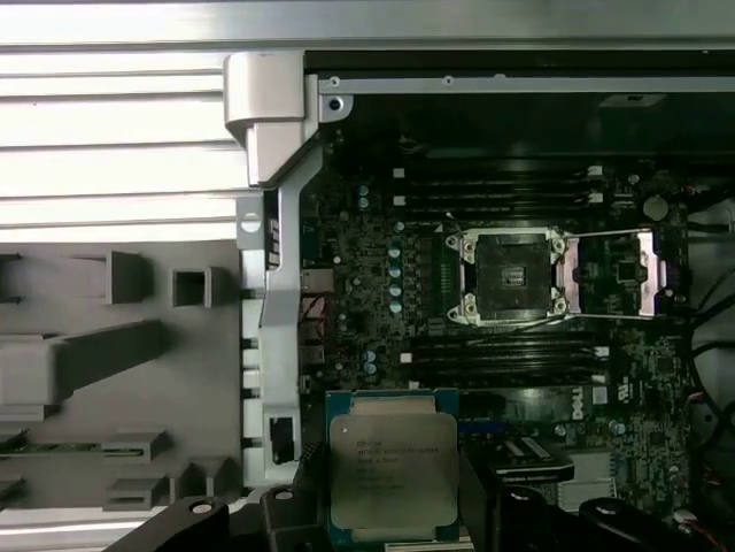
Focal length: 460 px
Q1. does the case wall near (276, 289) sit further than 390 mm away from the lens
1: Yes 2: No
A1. 2

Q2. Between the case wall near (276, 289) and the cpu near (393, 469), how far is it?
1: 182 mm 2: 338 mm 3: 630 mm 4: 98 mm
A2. 4

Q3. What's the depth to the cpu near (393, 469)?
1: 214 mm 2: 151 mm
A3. 2

